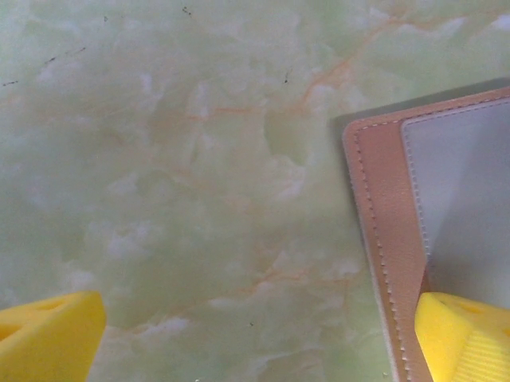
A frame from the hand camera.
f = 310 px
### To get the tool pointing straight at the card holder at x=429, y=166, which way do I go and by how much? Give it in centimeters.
right by 5.4 centimetres, up by 3.1 centimetres

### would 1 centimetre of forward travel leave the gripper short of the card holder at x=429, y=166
yes

